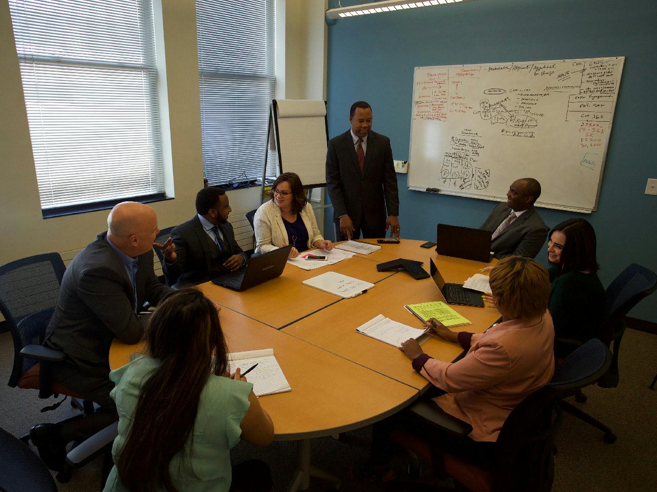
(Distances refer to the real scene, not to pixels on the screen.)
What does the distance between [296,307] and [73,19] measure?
3.17 metres

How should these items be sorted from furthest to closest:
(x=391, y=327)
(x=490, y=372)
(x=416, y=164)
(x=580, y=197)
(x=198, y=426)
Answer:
(x=416, y=164) → (x=580, y=197) → (x=391, y=327) → (x=490, y=372) → (x=198, y=426)

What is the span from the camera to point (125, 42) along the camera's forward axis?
3950mm

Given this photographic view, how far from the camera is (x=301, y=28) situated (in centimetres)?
527

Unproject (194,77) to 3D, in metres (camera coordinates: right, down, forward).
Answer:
(-1.30, -1.63, 4.31)

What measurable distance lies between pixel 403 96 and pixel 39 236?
144 inches

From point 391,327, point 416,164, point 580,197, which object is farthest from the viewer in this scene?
point 416,164

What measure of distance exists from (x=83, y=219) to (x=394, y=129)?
3.18 meters

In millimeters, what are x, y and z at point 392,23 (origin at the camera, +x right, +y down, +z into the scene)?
(671, -2325, 4646)

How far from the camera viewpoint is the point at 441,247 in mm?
3189

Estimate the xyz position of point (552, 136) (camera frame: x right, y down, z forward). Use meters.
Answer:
(1.98, -0.97, 3.93)

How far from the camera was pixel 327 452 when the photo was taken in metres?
2.33

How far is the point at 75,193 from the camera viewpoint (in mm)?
3865

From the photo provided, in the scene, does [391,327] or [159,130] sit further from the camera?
[159,130]

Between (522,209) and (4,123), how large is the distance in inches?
146

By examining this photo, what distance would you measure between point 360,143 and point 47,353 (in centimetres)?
281

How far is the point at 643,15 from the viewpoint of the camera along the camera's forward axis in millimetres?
3433

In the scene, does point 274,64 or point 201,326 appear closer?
point 201,326

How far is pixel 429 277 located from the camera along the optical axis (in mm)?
2699

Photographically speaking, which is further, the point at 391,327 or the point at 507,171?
the point at 507,171

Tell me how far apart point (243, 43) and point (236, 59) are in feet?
0.65

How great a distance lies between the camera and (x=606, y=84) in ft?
11.9

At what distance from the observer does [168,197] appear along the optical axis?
4.44 meters
